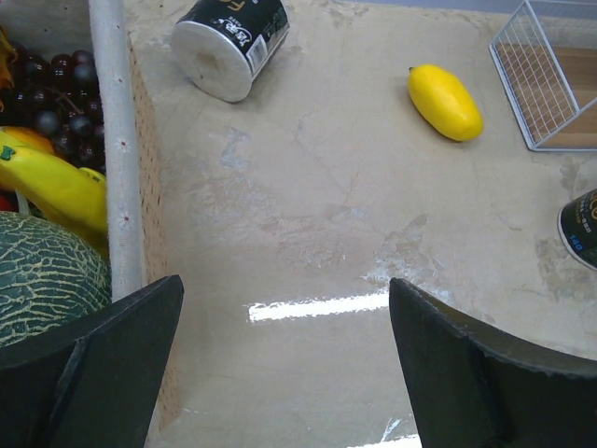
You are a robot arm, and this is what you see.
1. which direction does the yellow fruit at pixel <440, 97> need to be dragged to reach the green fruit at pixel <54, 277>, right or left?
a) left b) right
a
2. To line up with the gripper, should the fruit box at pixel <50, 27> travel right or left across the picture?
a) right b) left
a
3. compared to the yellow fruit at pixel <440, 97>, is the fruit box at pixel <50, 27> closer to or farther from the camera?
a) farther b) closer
b
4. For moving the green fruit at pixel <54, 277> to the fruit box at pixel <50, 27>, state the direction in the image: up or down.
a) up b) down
a
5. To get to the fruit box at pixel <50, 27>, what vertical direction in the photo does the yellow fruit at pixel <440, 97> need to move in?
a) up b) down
a
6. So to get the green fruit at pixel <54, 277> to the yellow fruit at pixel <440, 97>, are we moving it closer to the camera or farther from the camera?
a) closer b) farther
b
